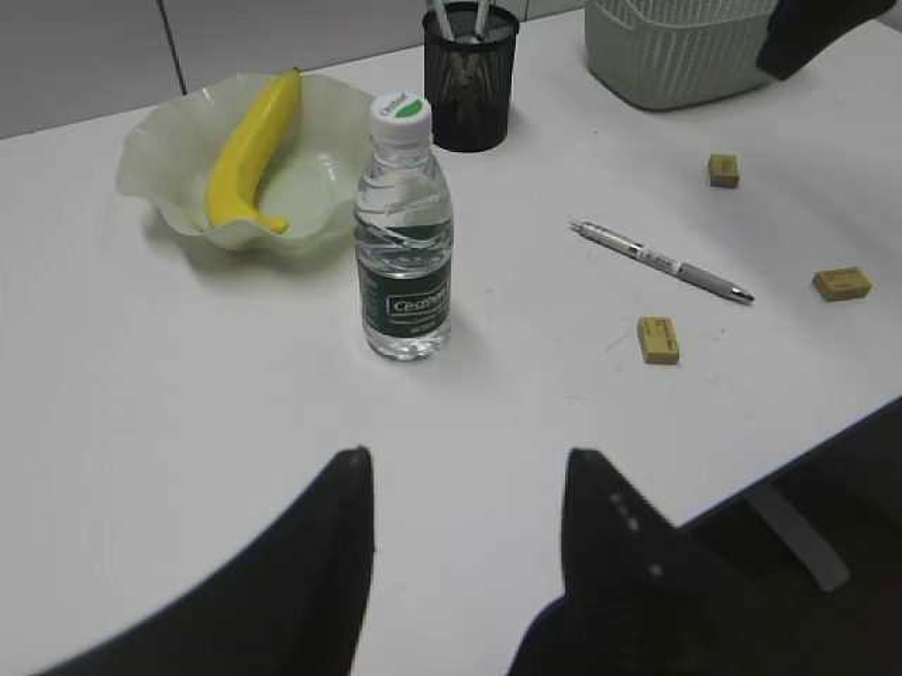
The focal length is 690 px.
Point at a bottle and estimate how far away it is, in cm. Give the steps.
Location: (402, 210)
Opposite edges: (355, 226), (451, 226)
Span in the image = 451 - 355 = 96 px
True span ≈ 5.4 cm
Distance from the camera = focal length * true span / span in the image = 690 * 5.4 / 96 = 38.8 cm
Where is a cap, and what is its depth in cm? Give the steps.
Location: (402, 113)
Opposite edges: (371, 119), (430, 119)
Span in the image = 430 - 371 = 59 px
True span ≈ 3.0 cm
Distance from the camera = focal length * true span / span in the image = 690 * 3.0 / 59 = 35.1 cm
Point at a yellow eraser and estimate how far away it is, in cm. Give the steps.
Location: (658, 344)
Opposite edges: (640, 340), (677, 340)
Span in the image = 677 - 640 = 37 px
True span ≈ 2.4 cm
Distance from the camera = focal length * true span / span in the image = 690 * 2.4 / 37 = 44.8 cm
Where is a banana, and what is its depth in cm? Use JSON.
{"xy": [245, 155], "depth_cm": 55.1}
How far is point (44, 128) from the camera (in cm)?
63.9
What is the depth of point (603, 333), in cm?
48.0
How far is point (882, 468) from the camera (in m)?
1.173
